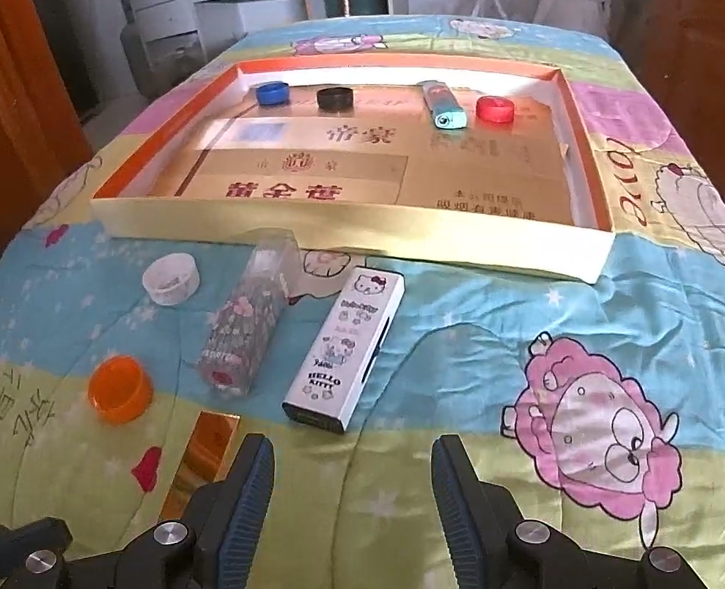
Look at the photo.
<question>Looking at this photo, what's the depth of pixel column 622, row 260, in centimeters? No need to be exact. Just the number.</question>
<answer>22</answer>
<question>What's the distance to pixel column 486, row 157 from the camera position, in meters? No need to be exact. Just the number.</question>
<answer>0.28</answer>
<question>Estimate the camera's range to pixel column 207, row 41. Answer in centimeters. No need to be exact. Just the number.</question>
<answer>172</answer>
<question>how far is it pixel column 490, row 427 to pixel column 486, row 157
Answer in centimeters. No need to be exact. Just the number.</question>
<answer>19</answer>
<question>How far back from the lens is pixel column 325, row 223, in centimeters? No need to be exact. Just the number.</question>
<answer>22</answer>
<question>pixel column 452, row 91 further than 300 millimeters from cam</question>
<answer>Yes</answer>
